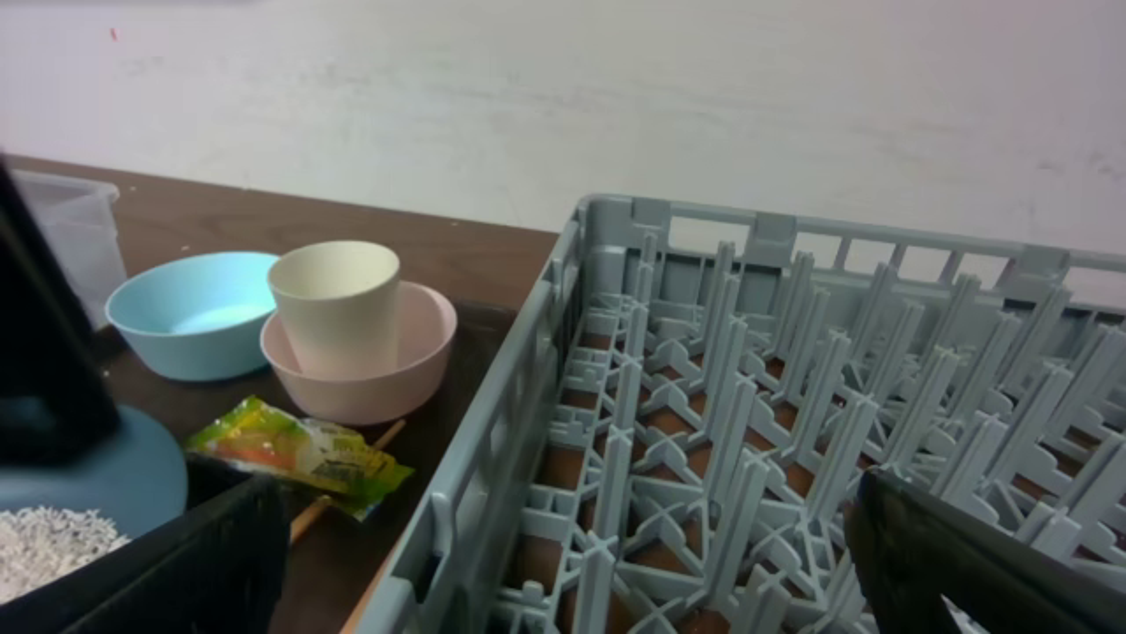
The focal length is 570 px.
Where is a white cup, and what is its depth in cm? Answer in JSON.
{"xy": [335, 279], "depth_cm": 35.9}
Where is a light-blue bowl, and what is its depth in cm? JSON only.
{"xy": [189, 310], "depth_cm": 42.9}
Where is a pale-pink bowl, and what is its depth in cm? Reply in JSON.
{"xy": [370, 398], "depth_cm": 32.6}
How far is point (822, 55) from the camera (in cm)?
49.3
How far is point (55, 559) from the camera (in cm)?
25.5
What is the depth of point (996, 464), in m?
0.325
